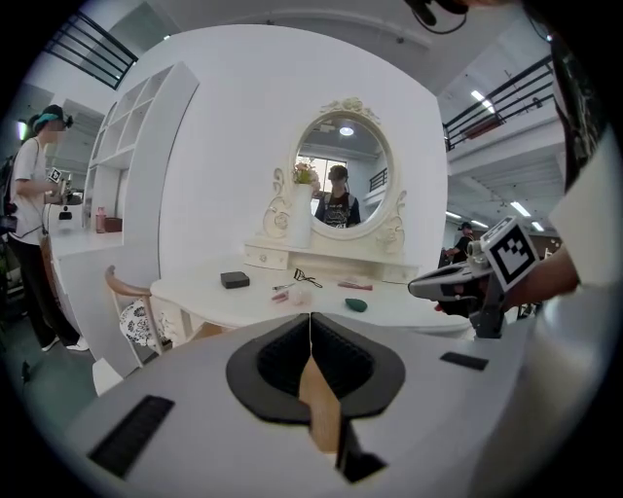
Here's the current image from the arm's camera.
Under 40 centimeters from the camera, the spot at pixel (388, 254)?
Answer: no
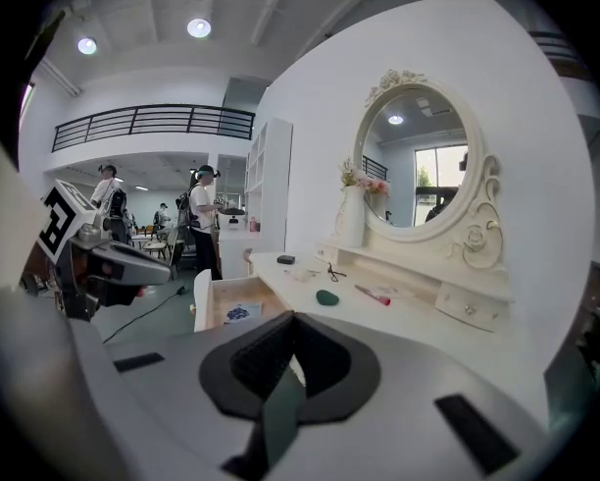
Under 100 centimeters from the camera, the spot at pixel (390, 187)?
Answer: yes
